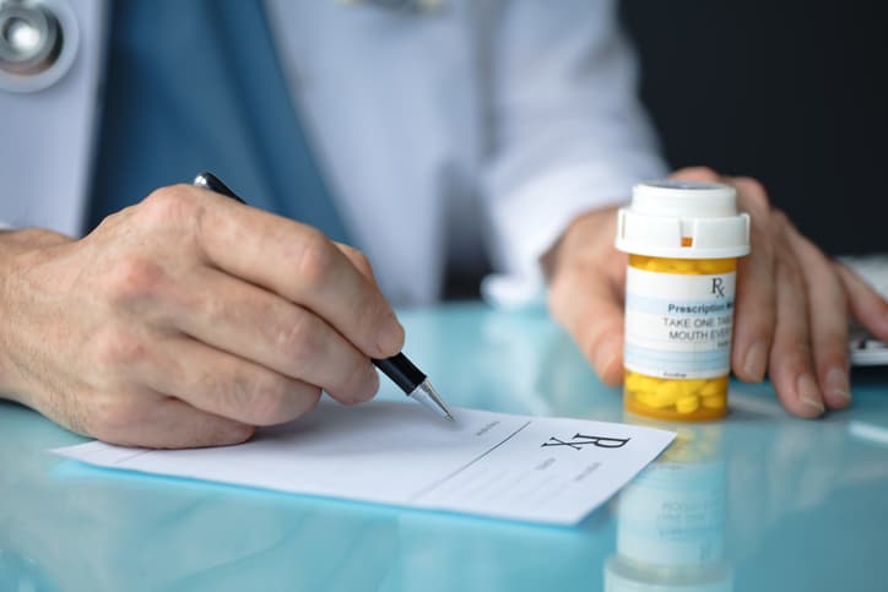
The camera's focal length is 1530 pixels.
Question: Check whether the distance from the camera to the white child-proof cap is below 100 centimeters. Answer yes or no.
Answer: yes

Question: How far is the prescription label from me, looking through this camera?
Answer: 49.9 centimeters

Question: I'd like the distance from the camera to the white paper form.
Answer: 46.9 centimeters

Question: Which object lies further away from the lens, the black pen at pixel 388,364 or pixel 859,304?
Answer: pixel 859,304

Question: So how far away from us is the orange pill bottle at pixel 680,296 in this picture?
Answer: 49.8 centimeters

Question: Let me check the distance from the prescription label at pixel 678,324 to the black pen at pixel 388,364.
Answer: 9.6 centimeters

